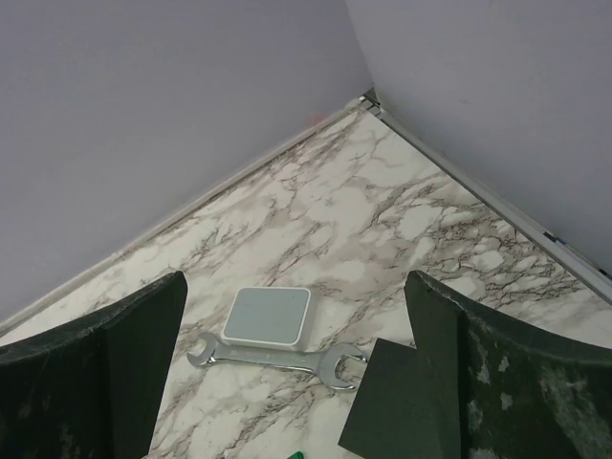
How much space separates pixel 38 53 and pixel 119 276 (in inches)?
13.42

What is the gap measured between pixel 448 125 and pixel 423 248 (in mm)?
180

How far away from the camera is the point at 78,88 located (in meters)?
0.509

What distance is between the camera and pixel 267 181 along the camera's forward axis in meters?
0.623

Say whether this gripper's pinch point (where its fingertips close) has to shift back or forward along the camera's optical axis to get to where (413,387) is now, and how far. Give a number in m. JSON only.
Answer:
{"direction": "forward", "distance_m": 0.166}

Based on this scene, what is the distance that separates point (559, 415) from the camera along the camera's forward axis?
0.188 ft

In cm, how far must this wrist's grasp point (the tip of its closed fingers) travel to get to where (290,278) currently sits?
32.9

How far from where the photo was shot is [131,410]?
0.105 meters

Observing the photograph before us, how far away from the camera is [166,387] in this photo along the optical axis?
44.9cm

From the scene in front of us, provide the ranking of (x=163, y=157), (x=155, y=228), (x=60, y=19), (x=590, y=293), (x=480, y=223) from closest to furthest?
(x=590, y=293), (x=480, y=223), (x=60, y=19), (x=163, y=157), (x=155, y=228)

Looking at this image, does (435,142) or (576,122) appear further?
(435,142)

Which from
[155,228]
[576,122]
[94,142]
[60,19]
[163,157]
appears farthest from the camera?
[155,228]

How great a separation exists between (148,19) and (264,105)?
0.206m

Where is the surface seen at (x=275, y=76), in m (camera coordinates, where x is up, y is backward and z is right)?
(0.252, -0.603, -0.053)

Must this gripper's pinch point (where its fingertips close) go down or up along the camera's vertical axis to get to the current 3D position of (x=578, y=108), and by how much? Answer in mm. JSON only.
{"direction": "up", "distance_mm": 114}

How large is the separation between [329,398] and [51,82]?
0.529 m

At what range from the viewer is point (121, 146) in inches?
22.83

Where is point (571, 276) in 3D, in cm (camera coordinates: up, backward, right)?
(-4.1, -34.4, 24.4)

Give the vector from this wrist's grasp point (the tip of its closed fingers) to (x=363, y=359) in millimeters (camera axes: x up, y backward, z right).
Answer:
(-106, -222, 60)

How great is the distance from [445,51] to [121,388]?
0.434m

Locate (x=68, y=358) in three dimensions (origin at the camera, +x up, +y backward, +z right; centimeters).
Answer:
(-2.7, -7.8, -5.1)

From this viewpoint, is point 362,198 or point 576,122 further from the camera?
point 362,198

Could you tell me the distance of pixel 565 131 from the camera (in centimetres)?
30.8

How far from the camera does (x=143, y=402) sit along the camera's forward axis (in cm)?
11.2

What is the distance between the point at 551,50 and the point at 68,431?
35.1 centimetres

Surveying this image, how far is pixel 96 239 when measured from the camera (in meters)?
0.663
